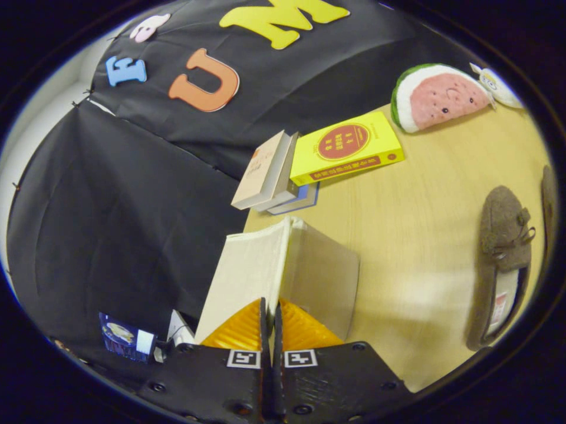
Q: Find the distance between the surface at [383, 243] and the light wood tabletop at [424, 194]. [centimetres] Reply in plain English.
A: The Euclidean distance from the surface at [383, 243] to the light wood tabletop at [424, 194] measures 12.3cm.
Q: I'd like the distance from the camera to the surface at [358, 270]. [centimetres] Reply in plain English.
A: The distance between the lens and the surface at [358, 270] is 27.3cm.
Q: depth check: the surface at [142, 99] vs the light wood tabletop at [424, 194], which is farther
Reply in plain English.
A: Seen from the camera, of the surface at [142, 99] and the light wood tabletop at [424, 194] the further one is the surface at [142, 99].
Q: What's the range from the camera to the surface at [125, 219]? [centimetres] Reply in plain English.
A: In camera coordinates, the surface at [125, 219] has a depth of 76.1cm.
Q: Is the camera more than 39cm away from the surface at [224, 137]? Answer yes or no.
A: yes
